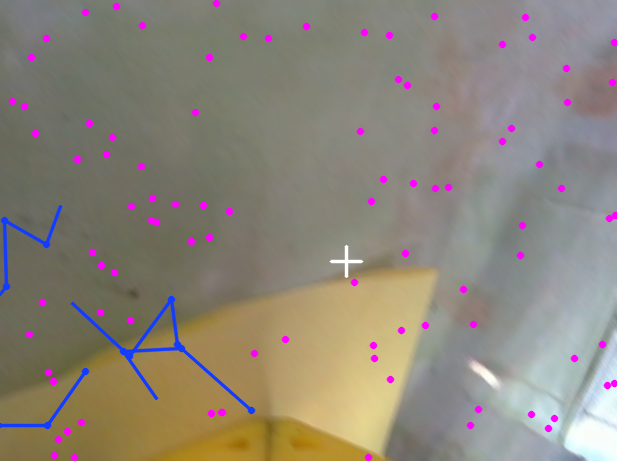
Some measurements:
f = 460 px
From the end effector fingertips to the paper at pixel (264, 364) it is 17 millimeters.
